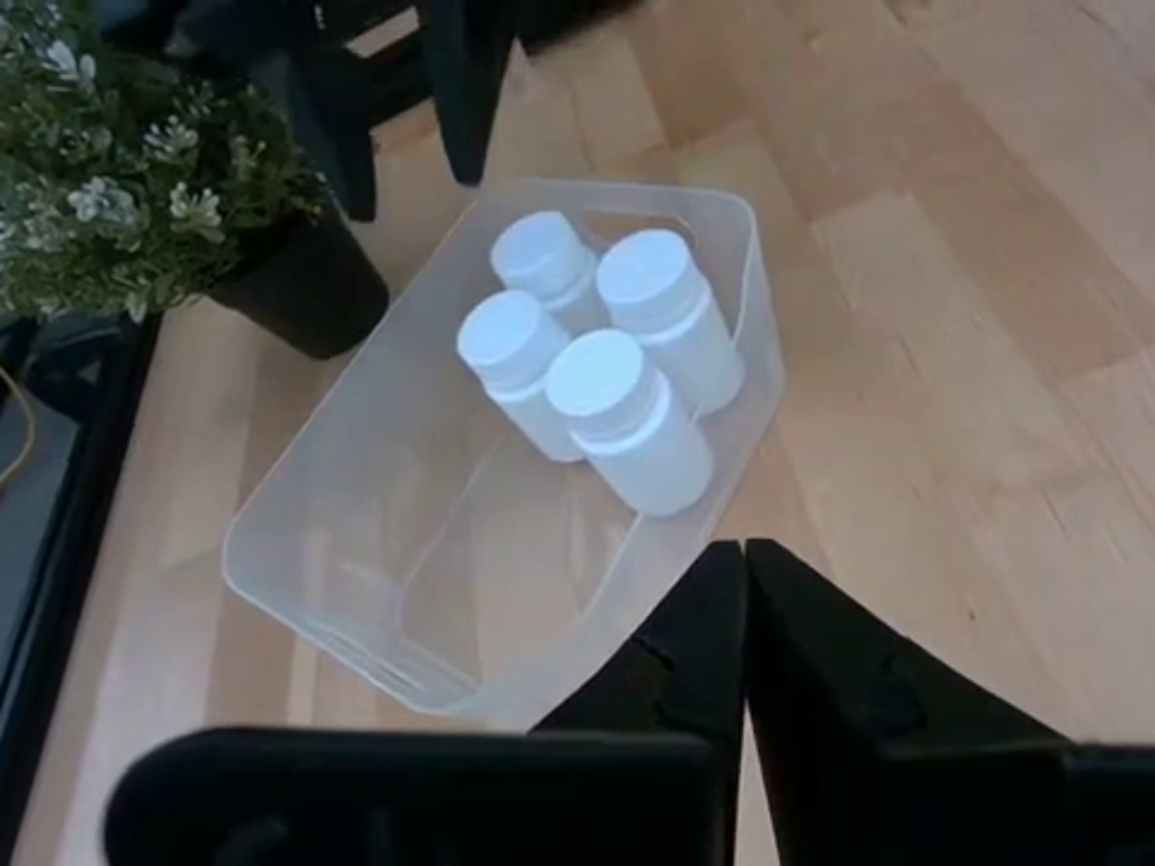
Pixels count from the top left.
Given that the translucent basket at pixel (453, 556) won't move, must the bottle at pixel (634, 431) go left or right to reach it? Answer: left
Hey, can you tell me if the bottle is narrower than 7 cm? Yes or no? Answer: Yes.
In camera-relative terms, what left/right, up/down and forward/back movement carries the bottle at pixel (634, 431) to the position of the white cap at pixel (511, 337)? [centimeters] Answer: left by 4.6, up by 3.5, forward by 2.3
